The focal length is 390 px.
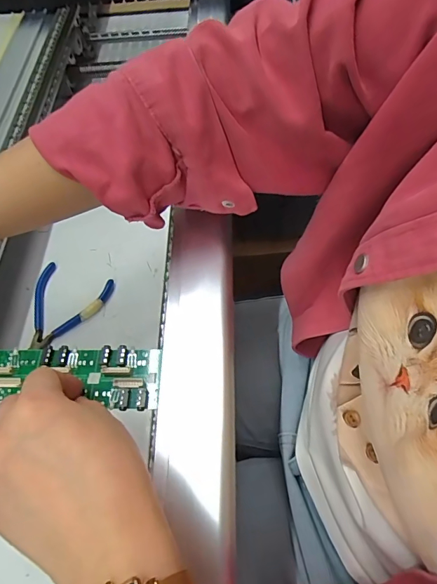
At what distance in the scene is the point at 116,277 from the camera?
1.432 feet

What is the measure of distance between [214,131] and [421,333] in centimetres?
17.0

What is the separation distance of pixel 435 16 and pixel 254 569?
1.386 feet

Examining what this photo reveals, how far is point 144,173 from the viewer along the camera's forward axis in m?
0.247

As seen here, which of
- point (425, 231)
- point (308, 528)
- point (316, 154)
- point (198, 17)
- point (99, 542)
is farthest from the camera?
point (198, 17)

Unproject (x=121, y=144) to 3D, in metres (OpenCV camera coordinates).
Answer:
(-0.059, -0.090, 0.234)

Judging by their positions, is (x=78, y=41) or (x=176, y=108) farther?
(x=78, y=41)

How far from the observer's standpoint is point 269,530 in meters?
0.379

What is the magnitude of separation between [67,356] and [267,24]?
252 mm

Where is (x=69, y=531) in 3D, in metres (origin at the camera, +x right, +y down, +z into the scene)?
(-0.061, 0.096, 0.161)

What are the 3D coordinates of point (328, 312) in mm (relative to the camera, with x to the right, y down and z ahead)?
(96, 17, 348)

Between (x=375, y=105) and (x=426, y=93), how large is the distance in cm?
2.9

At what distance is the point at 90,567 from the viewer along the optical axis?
6.07 inches

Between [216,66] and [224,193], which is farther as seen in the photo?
[224,193]

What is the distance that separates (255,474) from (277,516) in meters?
0.049

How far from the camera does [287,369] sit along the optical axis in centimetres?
42.1

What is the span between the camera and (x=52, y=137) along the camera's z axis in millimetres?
234

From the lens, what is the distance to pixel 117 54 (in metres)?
0.641

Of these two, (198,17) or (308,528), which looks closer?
(308,528)

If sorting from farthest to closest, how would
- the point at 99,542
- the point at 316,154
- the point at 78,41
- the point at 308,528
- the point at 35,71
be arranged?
1. the point at 78,41
2. the point at 35,71
3. the point at 308,528
4. the point at 316,154
5. the point at 99,542

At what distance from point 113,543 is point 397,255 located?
0.630 ft

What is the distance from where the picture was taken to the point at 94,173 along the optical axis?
23.9 centimetres

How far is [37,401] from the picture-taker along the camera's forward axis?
18.7 centimetres
